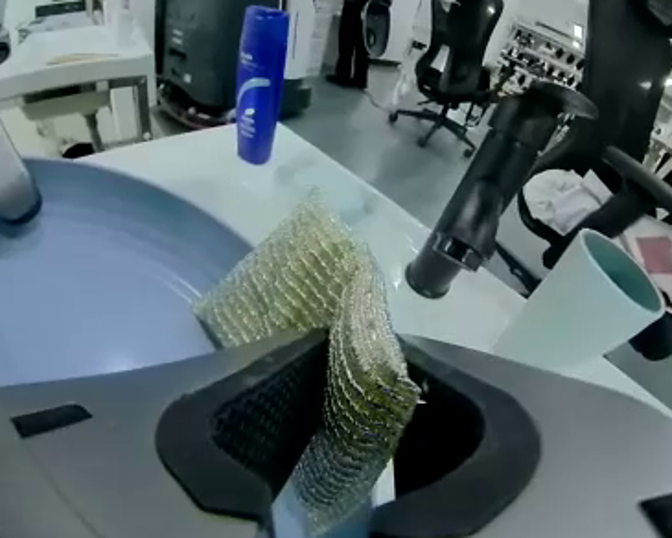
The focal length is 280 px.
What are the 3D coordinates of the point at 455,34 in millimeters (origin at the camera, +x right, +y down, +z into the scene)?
(658, -1249, 1082)

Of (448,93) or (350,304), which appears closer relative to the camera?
(350,304)

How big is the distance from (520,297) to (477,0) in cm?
155.9

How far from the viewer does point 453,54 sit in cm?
117.1

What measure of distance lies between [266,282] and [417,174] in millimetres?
1427

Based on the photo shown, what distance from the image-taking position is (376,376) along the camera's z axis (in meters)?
0.091

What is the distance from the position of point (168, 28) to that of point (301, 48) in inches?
26.35

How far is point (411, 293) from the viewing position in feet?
0.841

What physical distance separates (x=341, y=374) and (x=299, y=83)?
1.585 m

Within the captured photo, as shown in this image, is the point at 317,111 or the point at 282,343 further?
the point at 317,111

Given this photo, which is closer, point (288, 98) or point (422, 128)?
point (288, 98)

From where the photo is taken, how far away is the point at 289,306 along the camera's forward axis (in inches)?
5.28

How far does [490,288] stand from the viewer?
0.267 metres

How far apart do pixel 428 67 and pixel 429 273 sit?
5.556 feet

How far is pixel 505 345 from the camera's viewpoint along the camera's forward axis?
216 mm

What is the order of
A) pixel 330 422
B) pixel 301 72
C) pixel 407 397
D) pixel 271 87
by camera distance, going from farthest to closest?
pixel 301 72 > pixel 271 87 > pixel 330 422 > pixel 407 397

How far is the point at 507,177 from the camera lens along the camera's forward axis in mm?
159

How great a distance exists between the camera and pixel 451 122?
1.638 metres

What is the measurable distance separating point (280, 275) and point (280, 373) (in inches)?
2.32

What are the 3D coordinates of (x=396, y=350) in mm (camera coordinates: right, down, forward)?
(20, 27, 92)

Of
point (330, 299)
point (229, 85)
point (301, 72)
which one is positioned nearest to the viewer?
point (330, 299)

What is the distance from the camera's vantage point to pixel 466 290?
26.3 centimetres

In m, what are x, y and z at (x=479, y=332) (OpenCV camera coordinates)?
(0.128, 0.062, 0.240)
